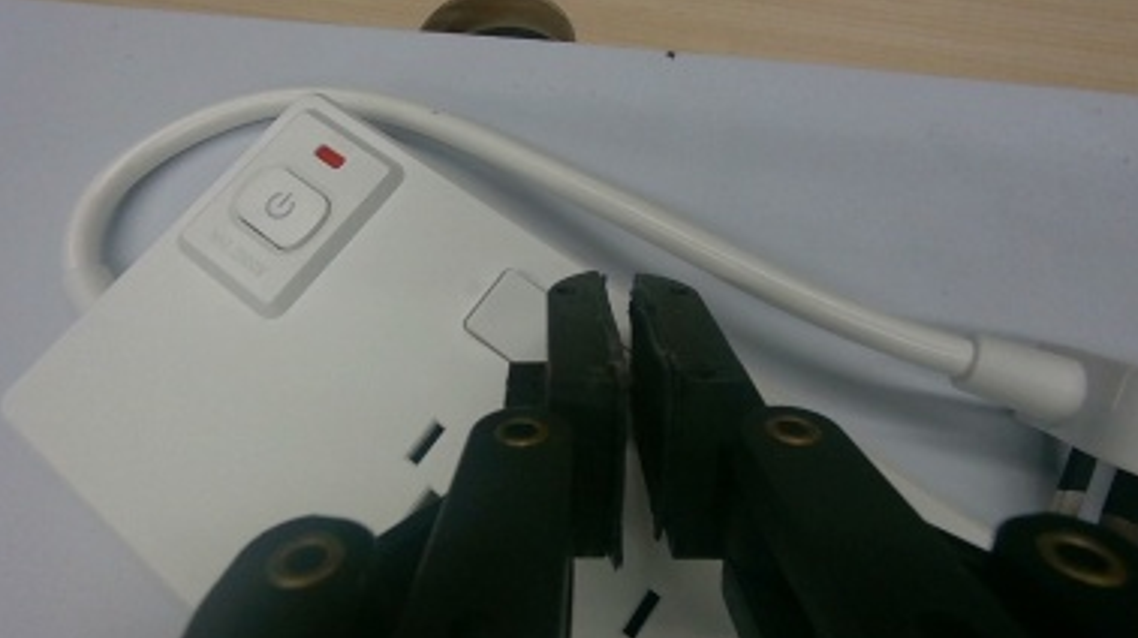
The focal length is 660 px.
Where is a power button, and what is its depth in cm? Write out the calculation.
Position in the image: (281, 209)
Opposite edges: (262, 232), (300, 181)
Span in pixels = sqrt((300 - 262)**2 + (232 - 181)**2) = 64 px
Physical span ~ 1.2 cm
Depth = focal length * physical span / span in pixels = 660 * 1.2 / 64 = 12.4 cm
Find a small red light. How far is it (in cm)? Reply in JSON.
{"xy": [326, 154], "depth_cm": 13.0}
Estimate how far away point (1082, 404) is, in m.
0.11
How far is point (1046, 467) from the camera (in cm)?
12.6
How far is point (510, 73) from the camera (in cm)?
16.7
